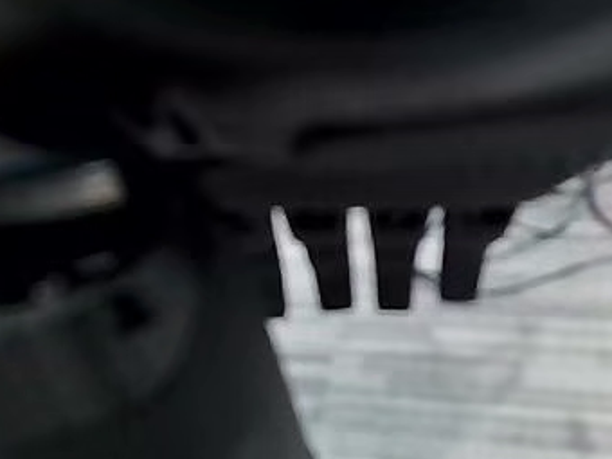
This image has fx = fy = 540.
Looking through the camera, pixel 584,366 is about 56.5 cm away.
Comparing pixel 317,128 with pixel 542,319, the object at greater depth is pixel 542,319.
Measured from the camera, pixel 494,315 is 62.8 cm away.
Going straight from pixel 458,290 to pixel 494,315 covers 51.0 cm.
From the viewpoint of this photo, pixel 359,80 is 5.0 cm away.
Measured point to point, pixel 382,387 and pixel 584,366 are 23.5 cm apart.
Comparing how far pixel 458,290 and pixel 382,387 are from the camera, the nearer is pixel 458,290.
